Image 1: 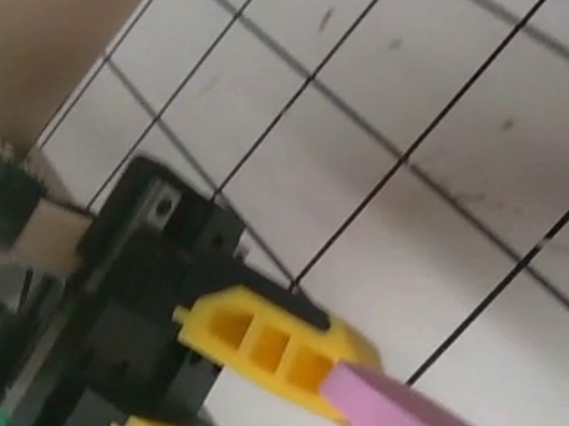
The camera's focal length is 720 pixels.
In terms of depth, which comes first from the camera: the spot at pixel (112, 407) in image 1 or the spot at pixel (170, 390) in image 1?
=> spot at pixel (112, 407) in image 1
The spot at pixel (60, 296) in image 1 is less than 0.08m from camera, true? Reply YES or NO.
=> NO.
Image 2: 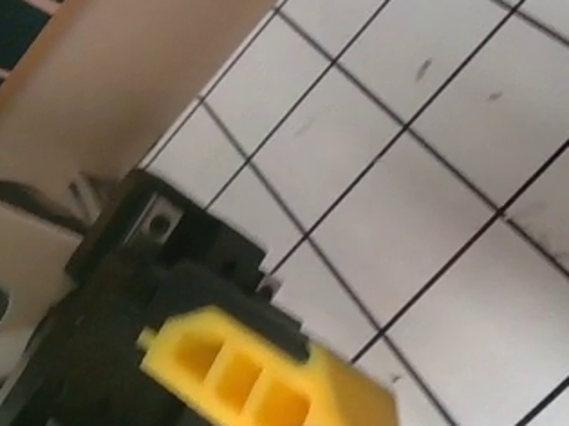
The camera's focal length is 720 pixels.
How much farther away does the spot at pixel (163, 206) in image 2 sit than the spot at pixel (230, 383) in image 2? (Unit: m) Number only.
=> 0.036
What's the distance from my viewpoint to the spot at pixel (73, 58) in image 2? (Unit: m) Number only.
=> 0.650
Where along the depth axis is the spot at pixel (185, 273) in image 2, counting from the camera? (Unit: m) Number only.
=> 0.159
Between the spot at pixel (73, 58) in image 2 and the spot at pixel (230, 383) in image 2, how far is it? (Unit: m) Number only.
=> 0.558
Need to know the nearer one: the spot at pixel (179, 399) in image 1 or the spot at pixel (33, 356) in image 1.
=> spot at pixel (33, 356) in image 1
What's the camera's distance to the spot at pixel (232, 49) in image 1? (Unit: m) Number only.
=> 0.541
